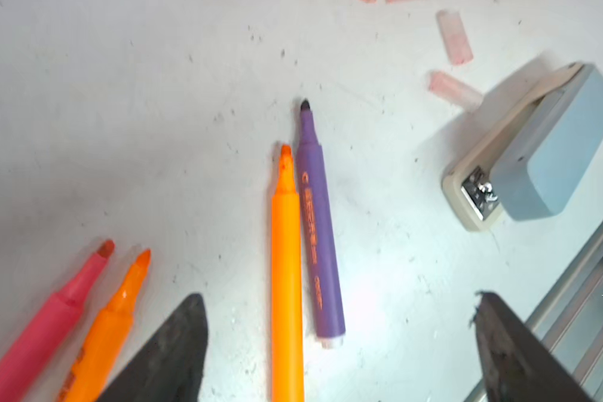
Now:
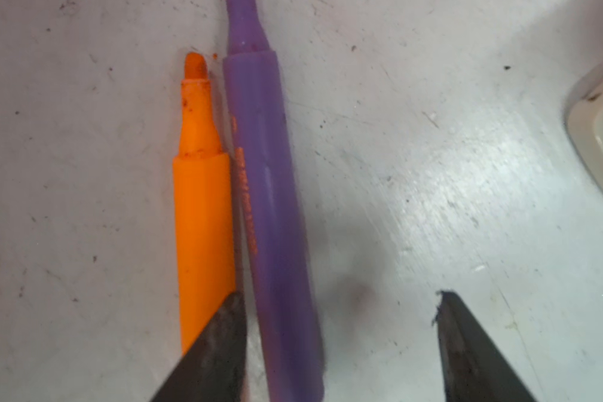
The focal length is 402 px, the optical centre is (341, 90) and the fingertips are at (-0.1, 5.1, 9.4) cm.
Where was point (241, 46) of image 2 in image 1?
[308, 141]
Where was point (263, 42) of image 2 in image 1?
[316, 140]
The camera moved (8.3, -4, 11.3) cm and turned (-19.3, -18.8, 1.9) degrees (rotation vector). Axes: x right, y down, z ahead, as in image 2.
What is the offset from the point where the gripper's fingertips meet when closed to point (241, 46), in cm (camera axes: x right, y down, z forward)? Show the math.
Match in image 1: (308, 141)
Lens distortion: small
Without the rotation = (308, 141) rotated by (19.3, 18.8, -1.9) degrees = (443, 1)
Shift in x = 443 - 241 = 202 px
Pixels from centre = 443 - 341 = 102 px
Depth = (focal length * move right - pixels from centre * move ahead) / shift = (402 * 8.3 - 102 * 11.3) / 202 = (3336.6 - 1152.6) / 202 = 2184 / 202 = 10.8 cm
Right of the camera = (x - centre x) * depth / focal length = (241 - 341) * 10.8 / 402 = -2.7 cm
Down from the camera = (y - centre y) * depth / focal length = (46 - 90) * 10.8 / 402 = -1.2 cm
From the fingertips = (right, down, depth) - fingertips = (-2.7, -1.2, 10.8) - (-0.1, 5.1, 9.4) = (-2.6, -6.3, 1.4) cm
Would the fingertips close on that exact spot? no
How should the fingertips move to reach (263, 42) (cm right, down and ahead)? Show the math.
Match in image 1: (316, 140)
Lens distortion: small
Without the rotation = (316, 140) rotated by (19.3, 18.8, -1.9) degrees = (452, 0)
Shift in x = 452 - 263 = 189 px
Pixels from centre = 452 - 341 = 111 px
Depth = (focal length * move right - pixels from centre * move ahead) / shift = (402 * 8.3 - 111 * 11.3) / 189 = (3336.6 - 1254.3) / 189 = 2082.3 / 189 = 11.0 cm
Right of the camera = (x - centre x) * depth / focal length = (263 - 341) * 11.0 / 402 = -2.1 cm
Down from the camera = (y - centre y) * depth / focal length = (42 - 90) * 11.0 / 402 = -1.3 cm
From the fingertips = (right, down, depth) - fingertips = (-2.1, -1.3, 11.0) - (-0.1, 5.1, 9.4) = (-2.0, -6.4, 1.6) cm
Would the fingertips close on that exact spot? no
